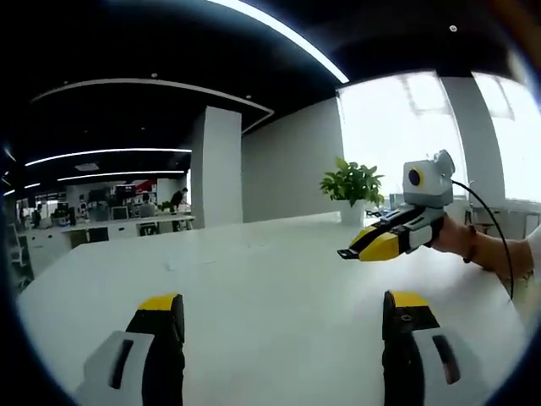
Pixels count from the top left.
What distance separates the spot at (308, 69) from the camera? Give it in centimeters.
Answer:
around 191.8 centimeters
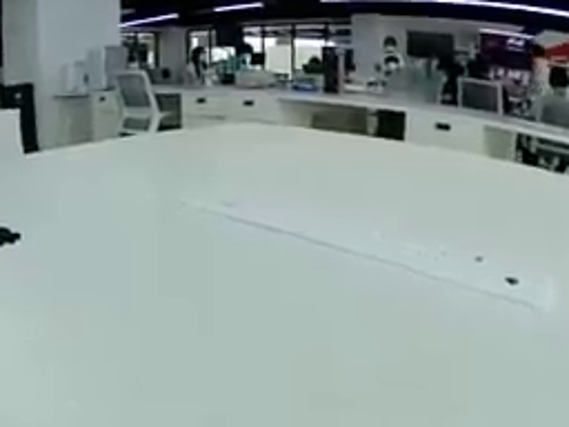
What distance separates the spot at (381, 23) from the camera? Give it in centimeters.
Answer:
around 517.0 centimeters
